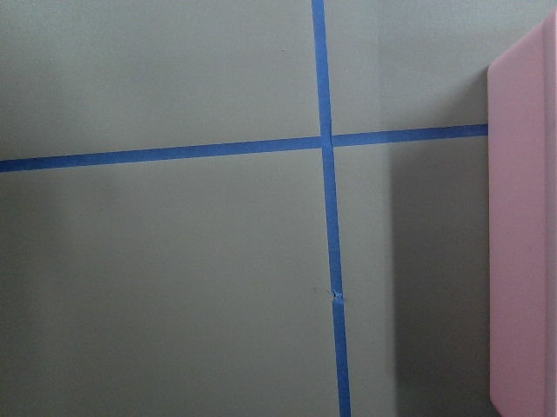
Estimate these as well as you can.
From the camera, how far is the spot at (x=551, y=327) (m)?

0.253 m

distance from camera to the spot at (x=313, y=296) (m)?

0.354 m

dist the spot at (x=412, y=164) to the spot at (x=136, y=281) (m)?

0.259 m

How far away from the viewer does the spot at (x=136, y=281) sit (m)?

0.355 m

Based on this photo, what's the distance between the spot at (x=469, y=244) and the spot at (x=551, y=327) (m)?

0.106 m

